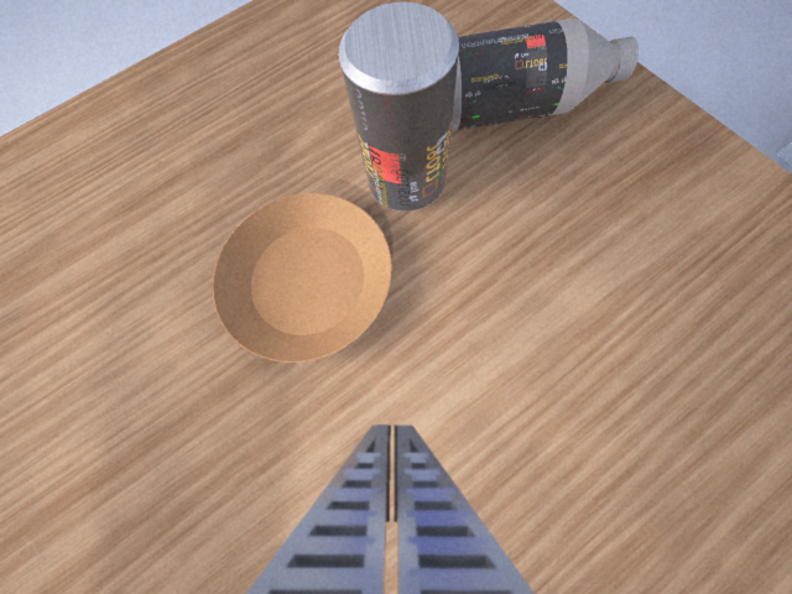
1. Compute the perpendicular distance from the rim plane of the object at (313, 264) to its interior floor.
About 15mm
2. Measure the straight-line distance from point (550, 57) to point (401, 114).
About 145mm
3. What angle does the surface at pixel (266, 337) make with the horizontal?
About 35 deg
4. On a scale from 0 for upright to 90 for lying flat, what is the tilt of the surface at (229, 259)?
About 54 deg
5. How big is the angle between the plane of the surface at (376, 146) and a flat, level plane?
About 90 deg
